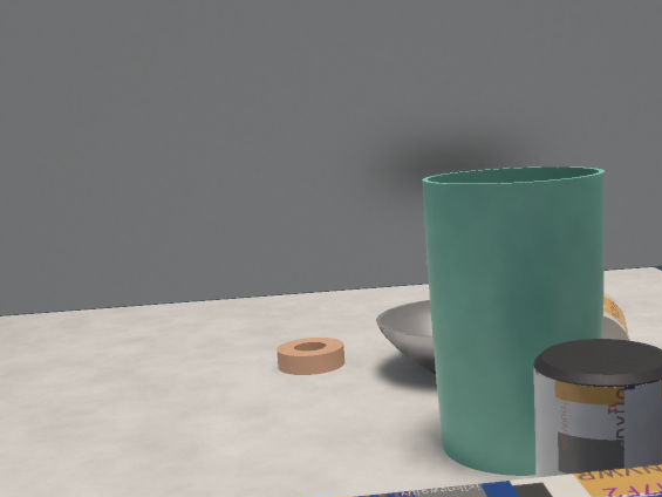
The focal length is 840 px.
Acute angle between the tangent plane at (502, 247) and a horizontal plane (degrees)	89°
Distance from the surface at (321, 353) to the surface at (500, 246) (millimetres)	325 millimeters
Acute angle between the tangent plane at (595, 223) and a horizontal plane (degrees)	89°
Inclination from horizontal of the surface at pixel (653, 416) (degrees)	90°
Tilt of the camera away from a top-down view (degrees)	81°
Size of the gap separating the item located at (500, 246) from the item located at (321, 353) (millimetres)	194 millimeters
